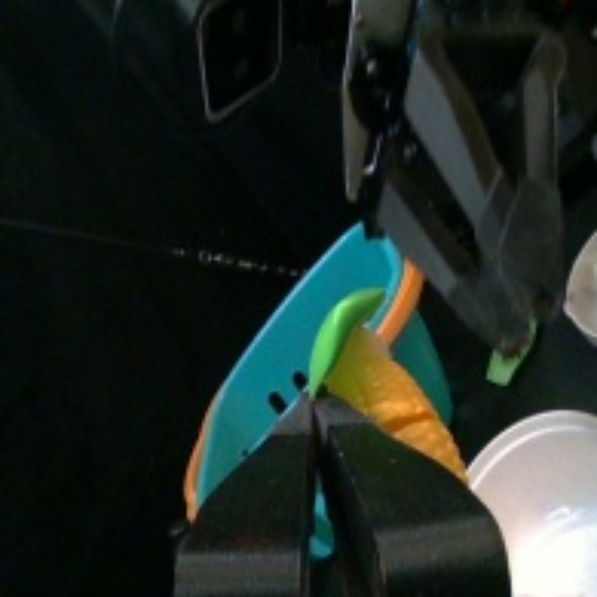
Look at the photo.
what is distance of the white bowl at 570,543 to the camera
Reply in plain English.
Answer:
Somewhere near 27.3 cm.
For this image, is the spot at pixel 549,503 less than 70 cm away from the camera? (yes/no)
Answer:
yes
Distance of the spot at pixel 145,427 from camera < 80 cm? (yes/no)
Answer:
yes
